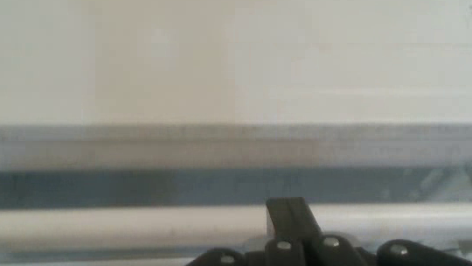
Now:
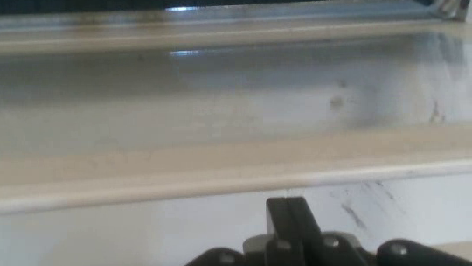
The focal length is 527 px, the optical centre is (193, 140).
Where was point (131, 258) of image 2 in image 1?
out of view
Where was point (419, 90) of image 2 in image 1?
out of view
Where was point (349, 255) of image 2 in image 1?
on the gripper
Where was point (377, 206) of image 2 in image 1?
out of view
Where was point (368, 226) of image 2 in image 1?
out of view
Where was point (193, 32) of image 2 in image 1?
out of view
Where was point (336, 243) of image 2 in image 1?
on the gripper
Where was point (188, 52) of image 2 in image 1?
out of view
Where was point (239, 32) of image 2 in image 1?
out of view
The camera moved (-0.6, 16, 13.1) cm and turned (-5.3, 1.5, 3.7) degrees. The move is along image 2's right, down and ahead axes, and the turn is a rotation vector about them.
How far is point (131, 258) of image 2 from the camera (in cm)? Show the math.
In image 1: out of view, so can't triangulate
Depth by eye ≈ 37.8 cm
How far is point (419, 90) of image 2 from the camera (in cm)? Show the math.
In image 1: out of view, so can't triangulate
Depth by eye ≈ 43.3 cm
